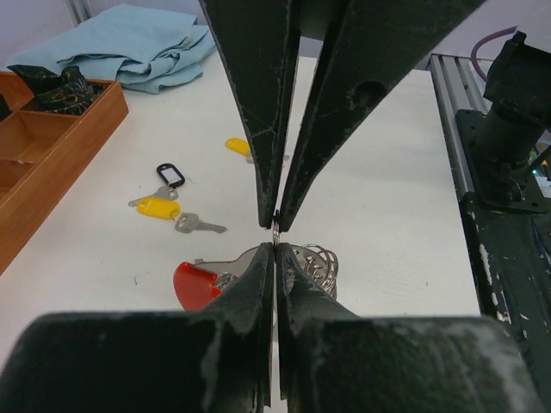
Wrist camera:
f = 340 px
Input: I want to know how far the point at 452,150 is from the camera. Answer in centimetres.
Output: 45.2cm.
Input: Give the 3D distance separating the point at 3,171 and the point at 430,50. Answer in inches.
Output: 16.9in.
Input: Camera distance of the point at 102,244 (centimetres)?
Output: 32.9cm.
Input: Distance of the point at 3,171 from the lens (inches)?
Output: 13.8in.
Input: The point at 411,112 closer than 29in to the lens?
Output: Yes.
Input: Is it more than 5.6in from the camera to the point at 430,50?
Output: No.
